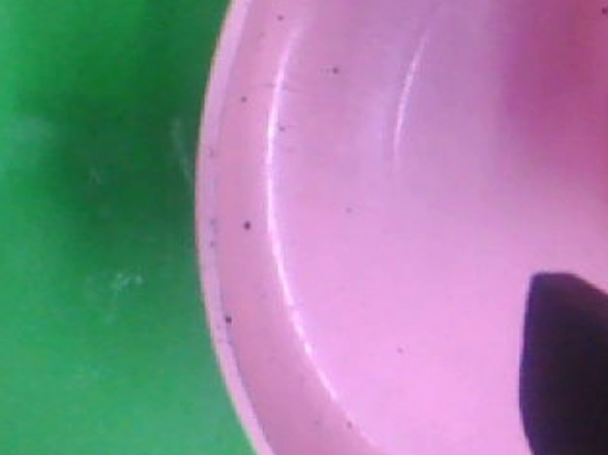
Depth estimate for the round pink plate at (392,162), please. Give it in millimetres. A rough figure will do. Digits only. 190
Quick one: the spot at pixel (209,164) nearer the lens than the spot at pixel (406,143)? Write 1 for yes and 0 for no. 1
How far does the camera sit from the spot at pixel (516,49) in millimetres? A rough figure will do. Digits only. 189
distance camera the spot at pixel (163,124)
Give it in millimetres. A rough figure will do. Digits only. 185
